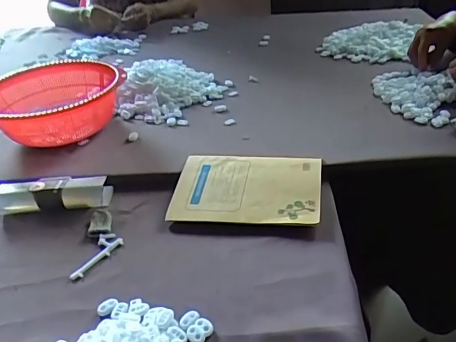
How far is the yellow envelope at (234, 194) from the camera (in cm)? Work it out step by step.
Endpoints: (174, 188), (320, 192)
Actual size ≈ 20.7 cm
Size in pixels = sqrt((320 - 174)^2 + (192 - 188)^2) = 146 px
Focal length ≈ 430 px
Depth = focal length * actual size / size in pixels = 430 * 20.7 / 146 = 61.0 cm
